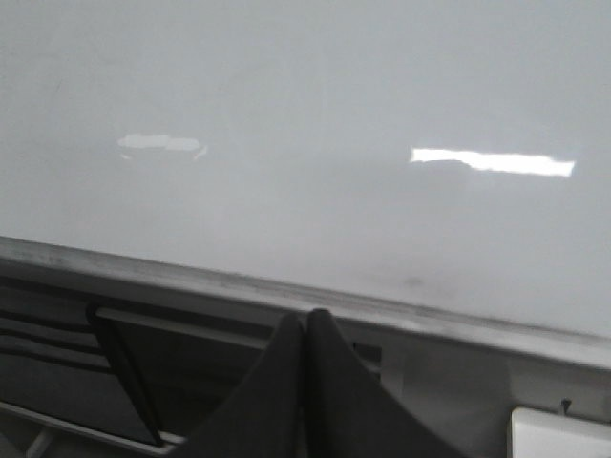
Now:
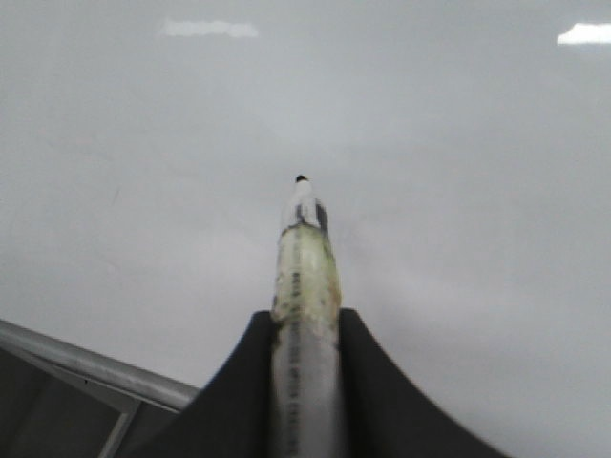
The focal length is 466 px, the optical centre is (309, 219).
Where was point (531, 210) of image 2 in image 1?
[338, 58]
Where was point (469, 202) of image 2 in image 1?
[303, 59]
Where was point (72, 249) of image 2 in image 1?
[17, 141]
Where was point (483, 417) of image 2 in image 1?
[322, 226]
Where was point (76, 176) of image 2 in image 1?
[32, 76]
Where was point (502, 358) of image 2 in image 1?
[330, 173]
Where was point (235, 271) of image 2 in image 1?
[148, 138]
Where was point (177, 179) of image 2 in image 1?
[110, 69]
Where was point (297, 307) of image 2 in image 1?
out of view
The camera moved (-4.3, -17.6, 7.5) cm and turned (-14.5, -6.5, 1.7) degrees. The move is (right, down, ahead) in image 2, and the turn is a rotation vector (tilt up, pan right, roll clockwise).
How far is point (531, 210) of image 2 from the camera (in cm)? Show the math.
Match in image 1: (338, 58)
Lens distortion: small
With the camera's turn undone = (338, 58) rotated by (14.5, 6.5, -1.7) degrees = (392, -96)
Disparity in y = -96 - 210 = -306 px
Pixels from centre = -96 - 219 = -315 px
Depth = (focal length · move down - pixels from centre · move ahead) / disparity = (466 · (-17.6) - (-315) · 7.5) / (-306) = (-8201.6 - (-2362.5)) / (-306) = -5839.1 / (-306) = 19.1 cm
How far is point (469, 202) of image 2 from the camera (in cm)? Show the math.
Match in image 1: (303, 59)
Lens distortion: small
With the camera's turn undone = (303, 59) rotated by (14.5, 6.5, -1.7) degrees = (352, -91)
Disparity in y = -91 - 202 = -293 px
Pixels from centre = -91 - 219 = -310 px
Depth = (focal length · move down - pixels from centre · move ahead) / disparity = (466 · (-17.6) - (-310) · 7.5) / (-293) = (-8201.6 - (-2325)) / (-293) = -5876.6 / (-293) = 20.1 cm
